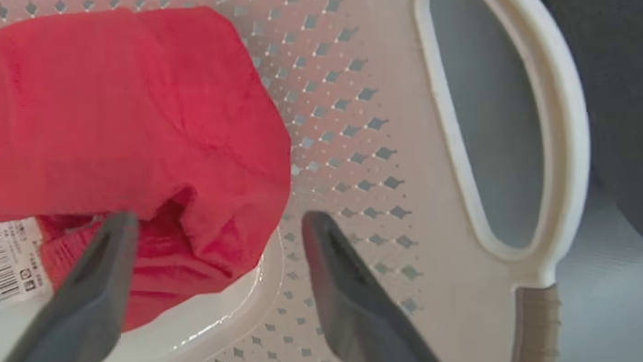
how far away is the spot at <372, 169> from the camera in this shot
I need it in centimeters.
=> 19.0 centimeters
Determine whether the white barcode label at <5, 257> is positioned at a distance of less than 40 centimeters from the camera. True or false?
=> true
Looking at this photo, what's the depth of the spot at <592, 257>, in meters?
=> 0.423 meters
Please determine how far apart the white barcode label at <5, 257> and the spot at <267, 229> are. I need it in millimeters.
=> 129 millimeters
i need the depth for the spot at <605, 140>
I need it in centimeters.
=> 34.3 centimeters
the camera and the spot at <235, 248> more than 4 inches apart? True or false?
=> true
